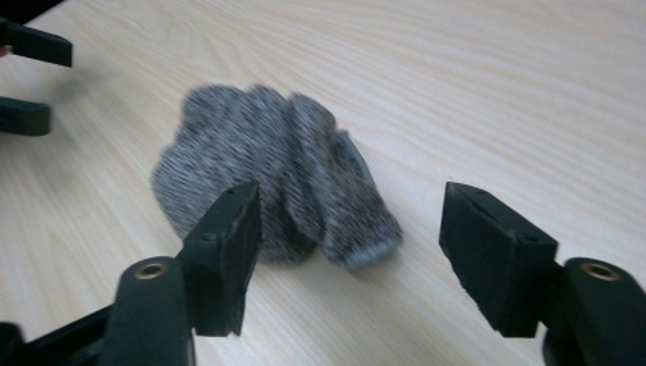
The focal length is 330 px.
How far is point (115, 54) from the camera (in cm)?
32.4
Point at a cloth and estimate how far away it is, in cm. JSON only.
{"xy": [282, 183], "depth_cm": 16.3}
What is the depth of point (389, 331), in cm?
15.8
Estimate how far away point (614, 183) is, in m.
0.174
